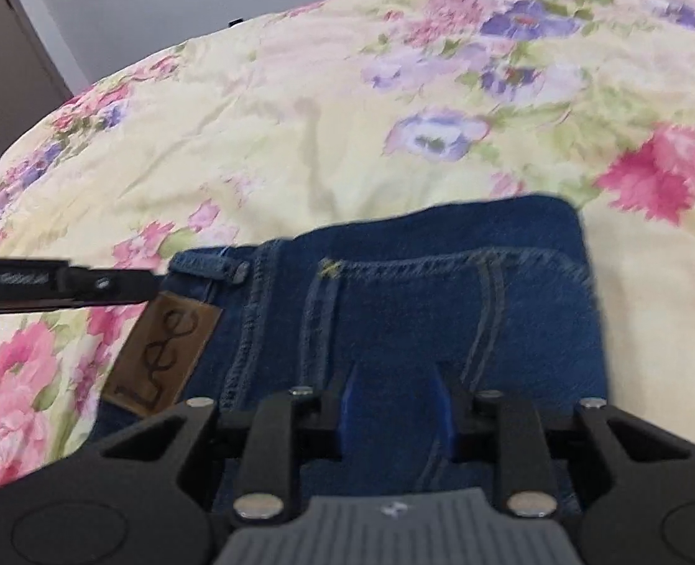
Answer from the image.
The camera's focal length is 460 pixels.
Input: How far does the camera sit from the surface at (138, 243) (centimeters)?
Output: 40.3 centimeters
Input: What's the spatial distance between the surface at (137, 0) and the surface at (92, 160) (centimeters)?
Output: 201.2 centimeters
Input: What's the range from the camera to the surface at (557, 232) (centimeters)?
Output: 20.5 centimeters
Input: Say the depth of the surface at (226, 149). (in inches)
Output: 17.8 inches
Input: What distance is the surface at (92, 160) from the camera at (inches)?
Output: 23.4 inches
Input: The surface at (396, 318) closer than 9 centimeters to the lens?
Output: no
